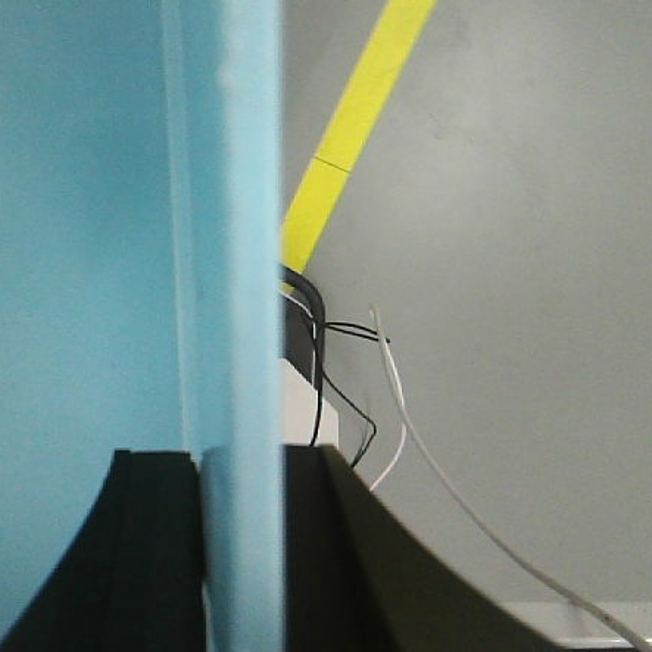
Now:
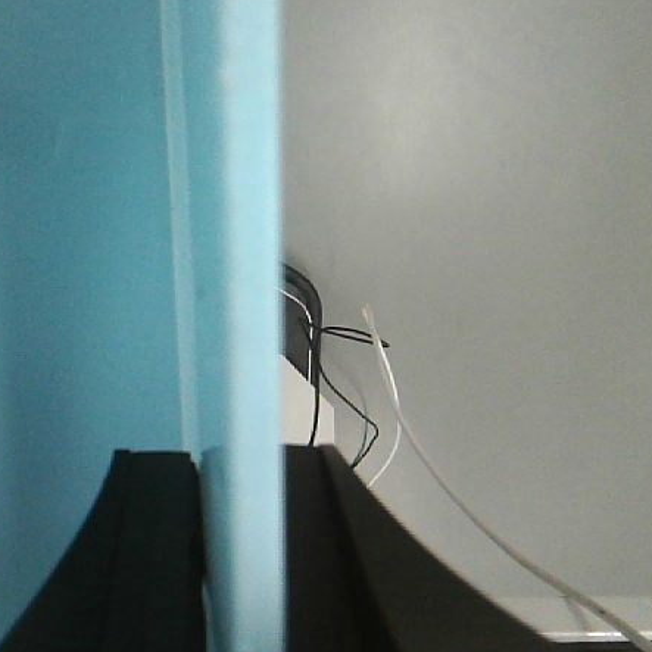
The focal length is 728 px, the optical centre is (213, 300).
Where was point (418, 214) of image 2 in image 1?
[426, 213]
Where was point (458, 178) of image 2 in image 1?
[467, 177]
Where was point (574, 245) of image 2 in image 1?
[584, 246]
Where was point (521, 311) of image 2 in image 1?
[529, 312]
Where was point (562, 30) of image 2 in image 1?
[575, 28]
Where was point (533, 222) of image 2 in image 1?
[543, 223]
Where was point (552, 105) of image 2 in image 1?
[564, 104]
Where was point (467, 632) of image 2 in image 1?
on the gripper
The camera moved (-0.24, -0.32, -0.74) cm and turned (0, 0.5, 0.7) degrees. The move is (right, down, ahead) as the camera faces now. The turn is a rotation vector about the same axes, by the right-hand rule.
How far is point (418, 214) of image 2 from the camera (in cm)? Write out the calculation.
Match in image 1: (426, 213)
Lens distortion: small
Corrected for the turn = (426, 213) rotated by (0, -0.5, -0.7) degrees = (418, 211)
Disparity in y = 211 - 214 = -3 px, too small to triangulate
Estimated depth: about 98.4 cm
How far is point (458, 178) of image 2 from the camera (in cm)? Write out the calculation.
Match in image 1: (467, 177)
Lens distortion: small
Corrected for the turn = (467, 177) rotated by (0, -0.5, -0.7) degrees = (458, 174)
Disparity in y = 174 - 178 = -4 px, too small to triangulate
Estimated depth: about 98.5 cm
